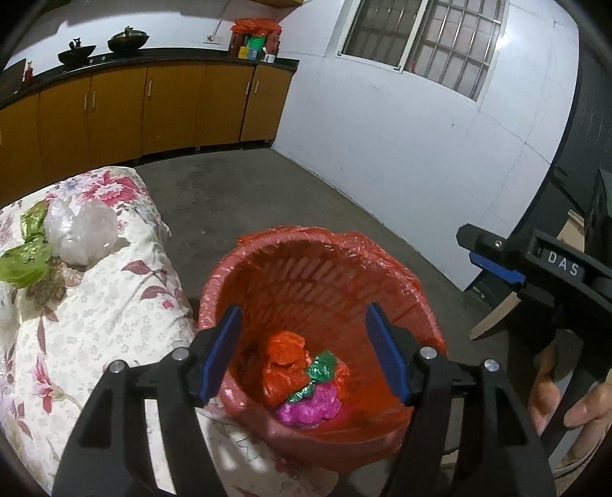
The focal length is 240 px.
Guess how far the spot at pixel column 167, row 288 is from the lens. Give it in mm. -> About 203 millimeters
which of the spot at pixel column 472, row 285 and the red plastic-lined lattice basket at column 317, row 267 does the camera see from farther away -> The spot at pixel column 472, row 285
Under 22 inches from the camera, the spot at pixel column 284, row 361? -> Yes
